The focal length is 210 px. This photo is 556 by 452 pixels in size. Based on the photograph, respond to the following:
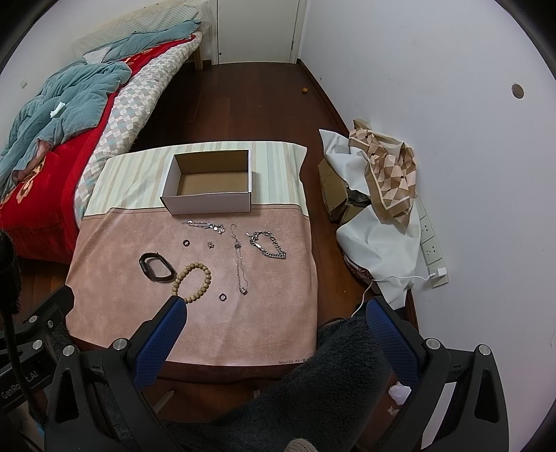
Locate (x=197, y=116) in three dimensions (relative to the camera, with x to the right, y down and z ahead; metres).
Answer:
(-0.549, -0.837, 1.258)

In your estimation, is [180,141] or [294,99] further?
[294,99]

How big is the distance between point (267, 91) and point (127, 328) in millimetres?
1807

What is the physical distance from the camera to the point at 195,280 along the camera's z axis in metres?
0.381

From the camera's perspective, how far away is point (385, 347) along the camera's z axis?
82 mm

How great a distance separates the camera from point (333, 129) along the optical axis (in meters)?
1.311

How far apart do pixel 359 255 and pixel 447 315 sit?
44.0 centimetres

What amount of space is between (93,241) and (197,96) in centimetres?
153.9

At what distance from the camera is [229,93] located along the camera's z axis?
142.1 cm

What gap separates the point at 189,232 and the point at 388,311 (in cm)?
40.8

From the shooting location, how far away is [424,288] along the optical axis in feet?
2.301

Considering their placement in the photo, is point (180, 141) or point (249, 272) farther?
point (180, 141)

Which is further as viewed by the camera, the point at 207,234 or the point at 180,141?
the point at 180,141

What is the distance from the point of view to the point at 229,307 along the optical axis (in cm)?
36.7

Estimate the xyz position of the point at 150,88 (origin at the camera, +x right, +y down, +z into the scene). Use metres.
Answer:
(-0.580, -0.684, 0.685)

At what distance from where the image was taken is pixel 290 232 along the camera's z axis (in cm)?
44.2

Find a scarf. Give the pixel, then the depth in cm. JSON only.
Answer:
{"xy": [389, 174], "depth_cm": 72.6}

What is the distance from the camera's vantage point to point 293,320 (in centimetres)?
36.8
